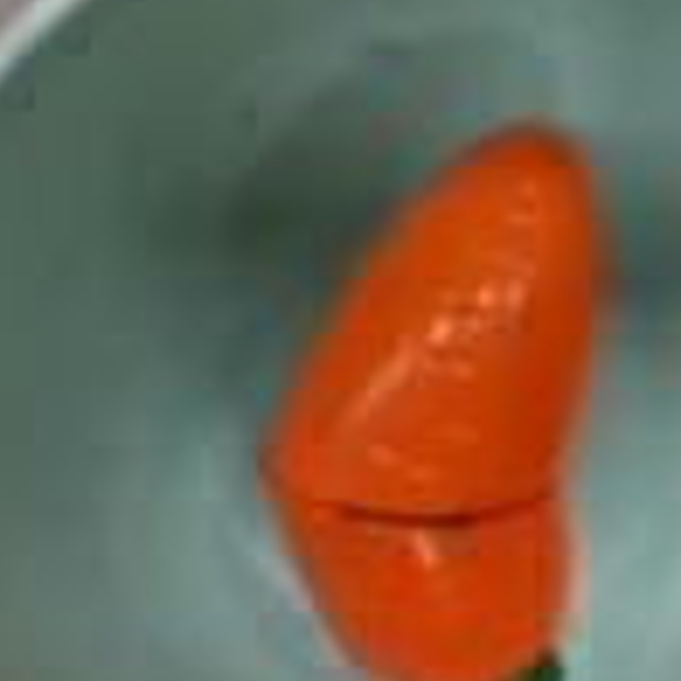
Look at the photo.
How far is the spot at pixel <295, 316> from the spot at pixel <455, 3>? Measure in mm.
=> around 45 millimeters
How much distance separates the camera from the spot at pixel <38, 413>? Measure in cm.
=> around 12.8 centimeters
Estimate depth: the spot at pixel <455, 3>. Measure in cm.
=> around 12.5 centimeters
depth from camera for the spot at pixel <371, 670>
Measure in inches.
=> around 5.0 inches
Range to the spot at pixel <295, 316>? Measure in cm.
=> around 14.3 centimeters
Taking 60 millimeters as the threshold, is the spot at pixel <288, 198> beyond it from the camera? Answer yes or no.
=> yes
